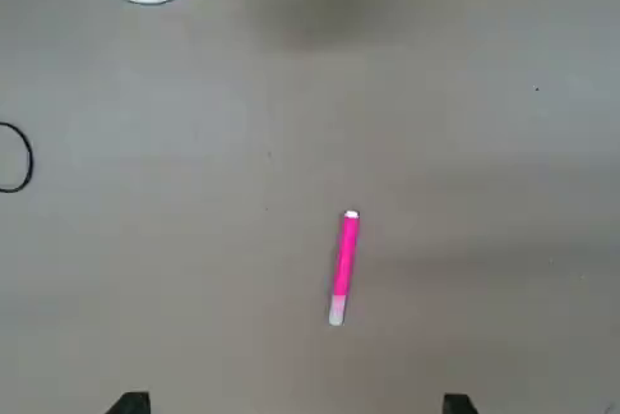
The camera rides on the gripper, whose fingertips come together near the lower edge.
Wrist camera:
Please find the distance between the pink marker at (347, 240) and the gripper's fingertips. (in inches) ~15.8 inches.
